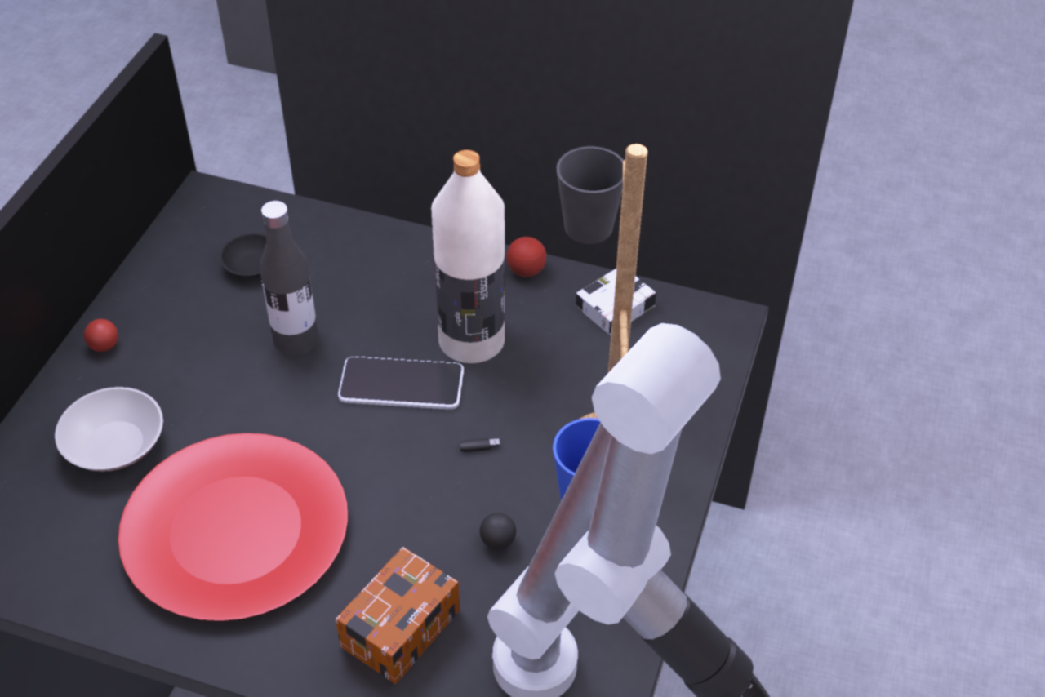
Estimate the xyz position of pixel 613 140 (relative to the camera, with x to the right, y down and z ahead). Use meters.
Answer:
(0.144, -0.328, 2.207)

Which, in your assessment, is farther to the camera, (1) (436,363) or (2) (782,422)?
(2) (782,422)

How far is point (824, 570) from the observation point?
2680 millimetres

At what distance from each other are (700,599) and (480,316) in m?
1.078

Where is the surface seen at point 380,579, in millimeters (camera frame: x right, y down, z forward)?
(-156, 254, 1539)

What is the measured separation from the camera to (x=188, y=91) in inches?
144.13

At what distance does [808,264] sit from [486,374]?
5.276 ft

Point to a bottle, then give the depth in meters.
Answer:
(286,286), 1.745 meters

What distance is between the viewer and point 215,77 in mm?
3702

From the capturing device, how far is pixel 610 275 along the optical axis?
1905mm

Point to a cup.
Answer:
(589, 206)

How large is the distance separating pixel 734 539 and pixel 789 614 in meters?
0.189

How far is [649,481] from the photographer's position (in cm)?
111.4

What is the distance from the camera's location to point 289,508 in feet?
5.479

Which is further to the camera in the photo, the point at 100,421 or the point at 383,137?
the point at 383,137

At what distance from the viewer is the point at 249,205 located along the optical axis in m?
2.037

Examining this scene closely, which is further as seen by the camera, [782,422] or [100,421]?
[782,422]

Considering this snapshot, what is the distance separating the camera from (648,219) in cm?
230.2

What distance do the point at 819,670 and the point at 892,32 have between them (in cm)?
203.2
